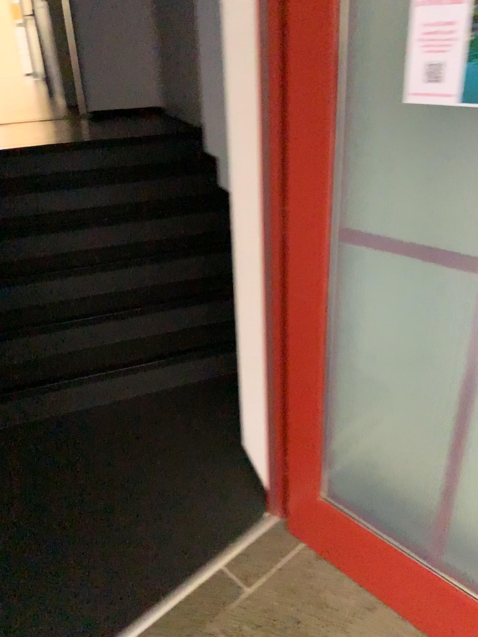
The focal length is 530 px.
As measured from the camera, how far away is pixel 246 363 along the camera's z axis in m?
2.02

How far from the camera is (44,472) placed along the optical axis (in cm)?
216

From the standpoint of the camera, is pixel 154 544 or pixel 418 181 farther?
pixel 154 544

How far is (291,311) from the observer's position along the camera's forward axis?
1.53 meters

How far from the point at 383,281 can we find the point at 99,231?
6.82 feet

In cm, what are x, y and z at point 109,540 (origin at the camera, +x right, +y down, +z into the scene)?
(-45, 79, 185)

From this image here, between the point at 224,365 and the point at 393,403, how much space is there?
1384 millimetres

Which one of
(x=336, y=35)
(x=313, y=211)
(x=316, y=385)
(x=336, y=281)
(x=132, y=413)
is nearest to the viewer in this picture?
(x=336, y=35)

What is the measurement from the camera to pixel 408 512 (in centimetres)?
149

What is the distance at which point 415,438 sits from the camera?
4.53 ft

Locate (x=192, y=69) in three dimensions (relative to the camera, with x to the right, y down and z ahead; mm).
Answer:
(-326, -1704, 3756)

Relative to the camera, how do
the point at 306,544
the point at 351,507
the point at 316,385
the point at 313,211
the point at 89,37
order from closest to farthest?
the point at 313,211 → the point at 316,385 → the point at 351,507 → the point at 306,544 → the point at 89,37

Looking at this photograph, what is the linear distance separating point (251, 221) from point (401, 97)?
570mm

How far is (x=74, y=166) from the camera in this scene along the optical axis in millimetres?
3293

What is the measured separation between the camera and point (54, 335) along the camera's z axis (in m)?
2.67

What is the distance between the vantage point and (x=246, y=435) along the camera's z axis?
7.05 feet

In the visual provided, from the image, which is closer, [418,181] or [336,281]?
[418,181]

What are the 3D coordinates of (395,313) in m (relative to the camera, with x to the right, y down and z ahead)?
(0.39, 0.00, 1.32)

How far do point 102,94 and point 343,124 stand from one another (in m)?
3.67

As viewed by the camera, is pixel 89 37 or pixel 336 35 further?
pixel 89 37

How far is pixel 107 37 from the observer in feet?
13.8

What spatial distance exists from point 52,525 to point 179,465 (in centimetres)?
52

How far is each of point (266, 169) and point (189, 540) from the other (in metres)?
1.26
